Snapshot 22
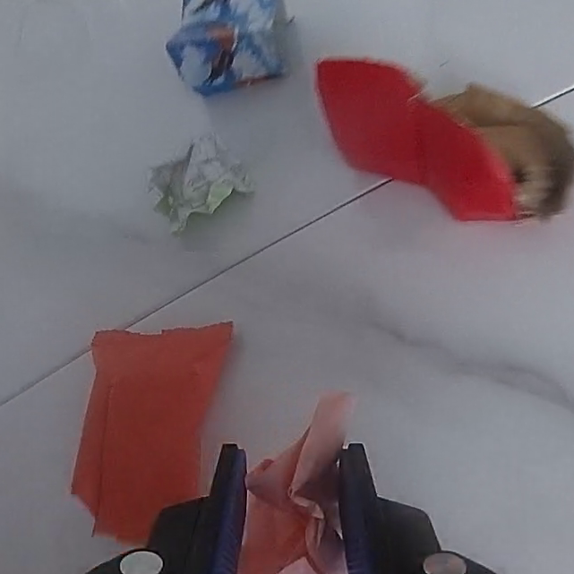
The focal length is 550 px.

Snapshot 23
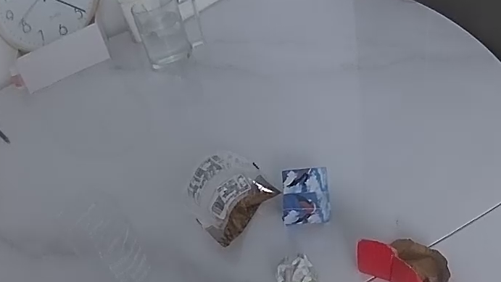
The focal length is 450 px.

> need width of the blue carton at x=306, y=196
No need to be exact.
2 in.
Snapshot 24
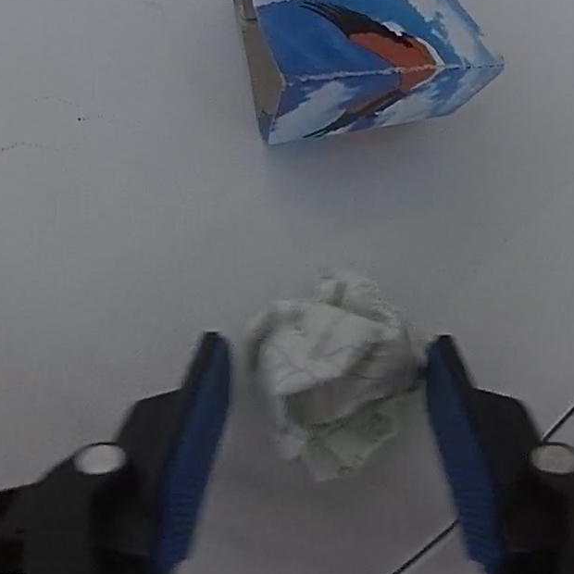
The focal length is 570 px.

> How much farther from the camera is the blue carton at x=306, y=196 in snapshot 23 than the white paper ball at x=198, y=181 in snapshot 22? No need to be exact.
10 in.
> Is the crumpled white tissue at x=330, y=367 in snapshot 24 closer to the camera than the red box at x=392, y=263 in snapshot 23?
Yep.
